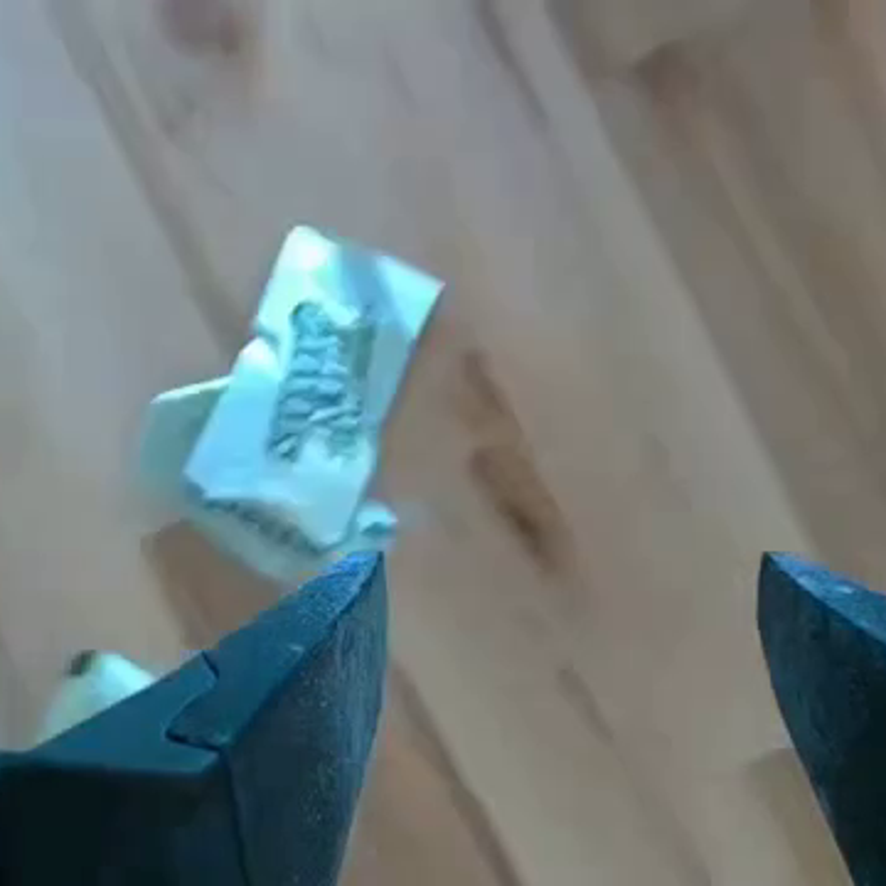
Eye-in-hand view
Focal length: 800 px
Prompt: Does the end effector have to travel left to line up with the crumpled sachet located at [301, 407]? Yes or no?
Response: Yes.

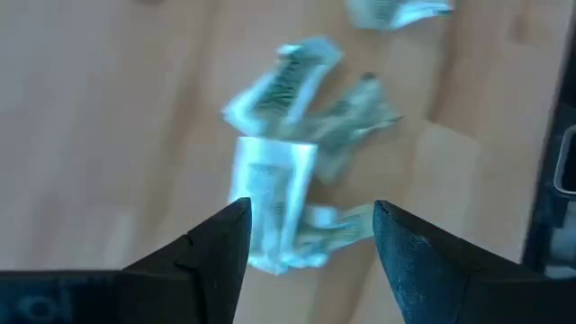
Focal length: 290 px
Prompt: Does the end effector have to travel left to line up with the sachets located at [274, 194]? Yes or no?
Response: Yes.

